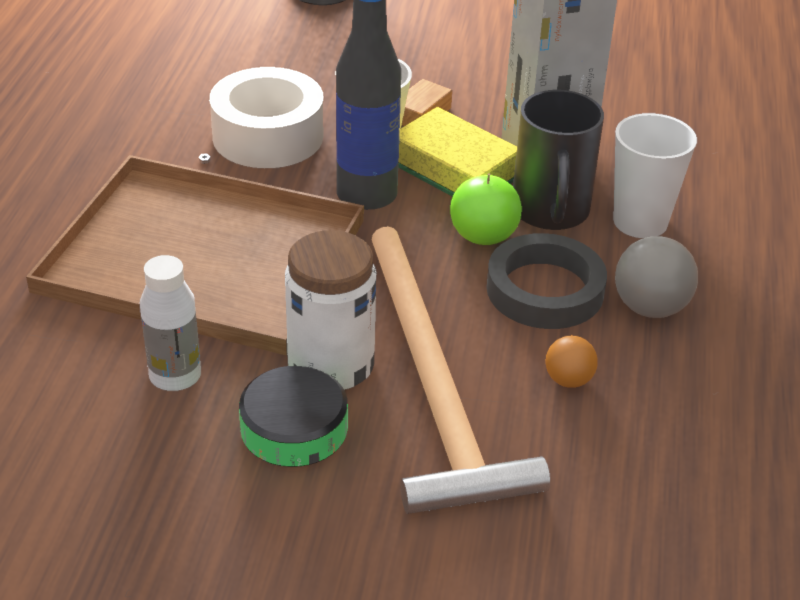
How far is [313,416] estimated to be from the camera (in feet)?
3.414

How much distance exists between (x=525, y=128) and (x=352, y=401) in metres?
0.316

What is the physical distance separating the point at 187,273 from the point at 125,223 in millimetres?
98

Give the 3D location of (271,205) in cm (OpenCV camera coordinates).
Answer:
(-12.4, -9.1, 129.9)

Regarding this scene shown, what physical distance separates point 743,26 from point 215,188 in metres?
0.687

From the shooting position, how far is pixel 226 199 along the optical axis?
1305mm

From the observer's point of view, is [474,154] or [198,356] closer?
[198,356]

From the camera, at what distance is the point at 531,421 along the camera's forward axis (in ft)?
3.583

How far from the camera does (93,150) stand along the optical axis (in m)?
1.367

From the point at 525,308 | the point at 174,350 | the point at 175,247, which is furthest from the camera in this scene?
the point at 175,247

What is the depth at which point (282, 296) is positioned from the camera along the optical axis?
3.928 ft

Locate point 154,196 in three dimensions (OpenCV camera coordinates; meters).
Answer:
(-0.237, -0.100, 1.305)

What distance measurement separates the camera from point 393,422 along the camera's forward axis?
1.087 metres

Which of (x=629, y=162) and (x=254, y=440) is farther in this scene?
(x=629, y=162)

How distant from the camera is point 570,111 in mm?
1285

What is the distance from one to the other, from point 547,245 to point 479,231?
6.3cm

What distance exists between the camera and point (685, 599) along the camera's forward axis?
3.154 feet

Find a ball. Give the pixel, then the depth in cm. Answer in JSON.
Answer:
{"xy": [571, 361], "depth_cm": 109.5}

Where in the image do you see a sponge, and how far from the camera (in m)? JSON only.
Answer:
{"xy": [453, 151], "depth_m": 1.321}
